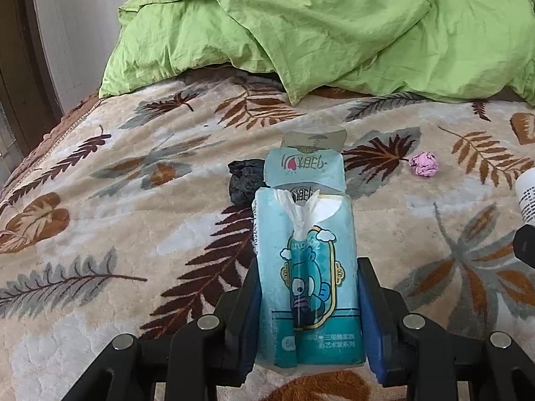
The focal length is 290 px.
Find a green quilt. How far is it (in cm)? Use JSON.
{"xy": [369, 9], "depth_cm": 42.5}
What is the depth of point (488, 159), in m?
0.327
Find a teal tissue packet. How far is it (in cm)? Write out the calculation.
Position in the image: (308, 263)
Endpoints: (260, 281), (356, 278)
Apparent size = sqrt((356 - 260)^2 + (281 - 278)^2) = 96 px
Real size ≈ 3.4 cm
Distance from the camera = focal length * real size / apparent size = 290 * 3.4 / 96 = 10.3 cm
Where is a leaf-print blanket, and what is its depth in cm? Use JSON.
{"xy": [126, 235], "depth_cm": 23.0}
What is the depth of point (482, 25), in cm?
43.7
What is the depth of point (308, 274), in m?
0.101
